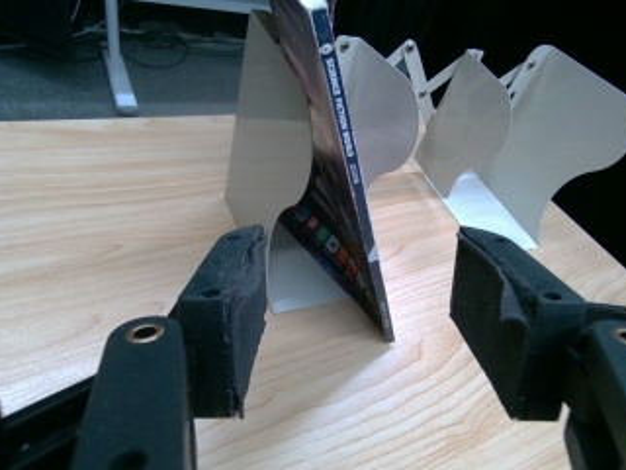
### Could you figure out which of the spot at 22,44 and the spot at 599,302 is farther away?
spot at 22,44

### Is the spot at 83,243 at a shallower depth than the spot at 45,116? Reply YES or NO.
YES

### Quick one: depth of the spot at 32,153 (centimetres)? Number only.
38.0

### what is distance between the spot at 536,412 and the spot at 83,243
I need it in centimetres. Number only.
33.6

### What's the camera depth reading for the spot at 536,412 (centimetres)? Number only.
7.4

### Determine whether the spot at 411,67 is located at a distance greater than 20 centimetres from the camera. Reply YES or NO.
YES

